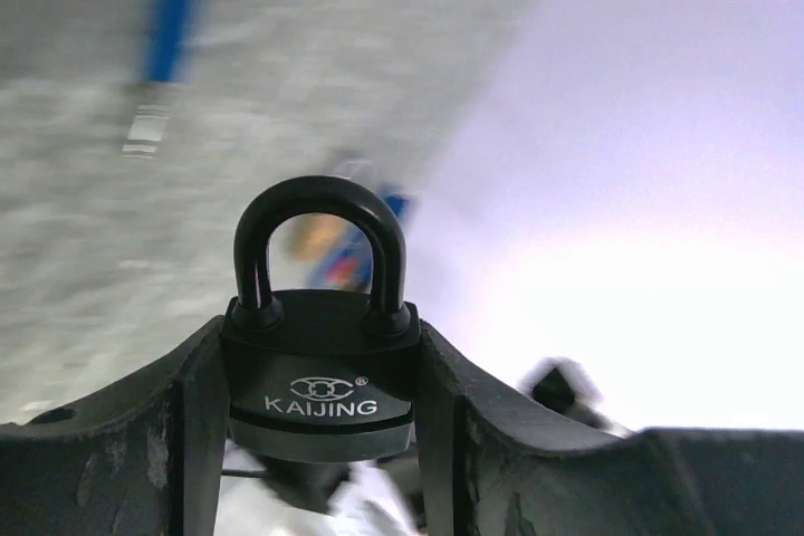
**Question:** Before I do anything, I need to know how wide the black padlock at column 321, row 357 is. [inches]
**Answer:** 2.1

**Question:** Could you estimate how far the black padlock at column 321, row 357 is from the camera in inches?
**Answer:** 4.7

